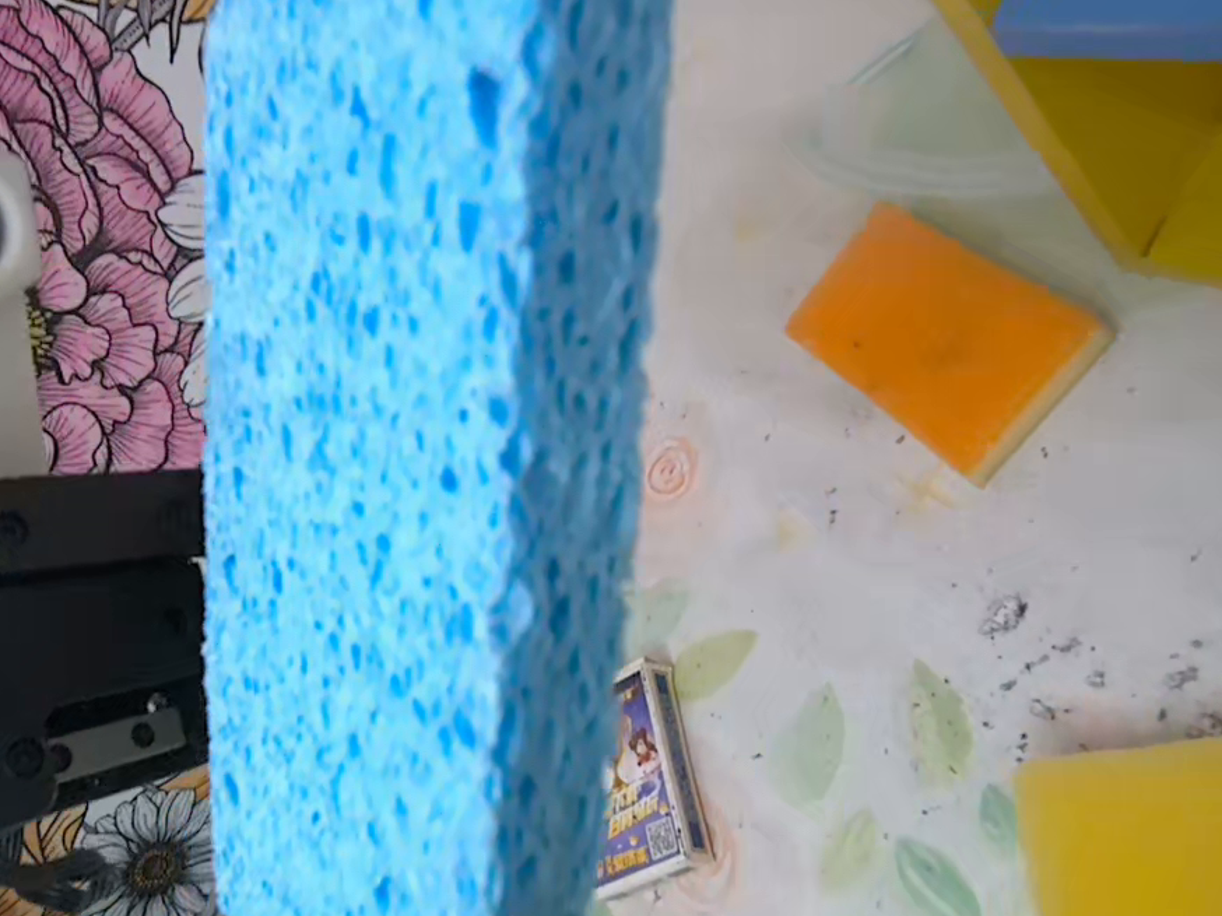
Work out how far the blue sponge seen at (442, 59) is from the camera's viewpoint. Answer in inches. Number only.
3.0
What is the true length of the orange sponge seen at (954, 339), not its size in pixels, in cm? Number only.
11.2
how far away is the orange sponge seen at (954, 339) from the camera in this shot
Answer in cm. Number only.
37.6
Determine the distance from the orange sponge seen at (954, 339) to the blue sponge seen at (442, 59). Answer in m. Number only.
0.357
